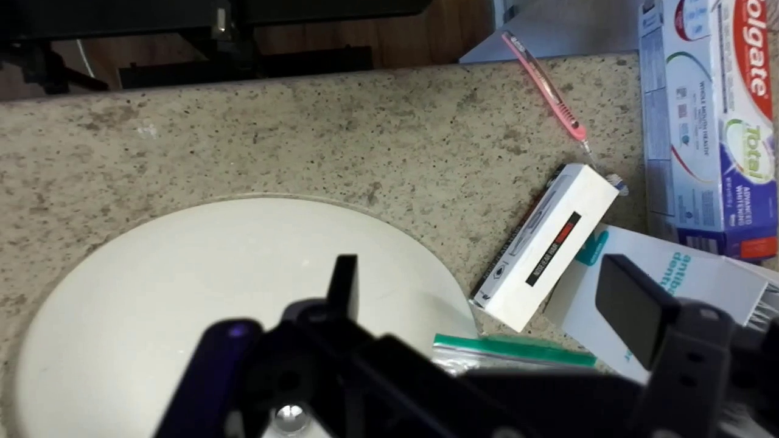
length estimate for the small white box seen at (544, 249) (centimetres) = 16.0
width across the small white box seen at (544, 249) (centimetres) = 5.4
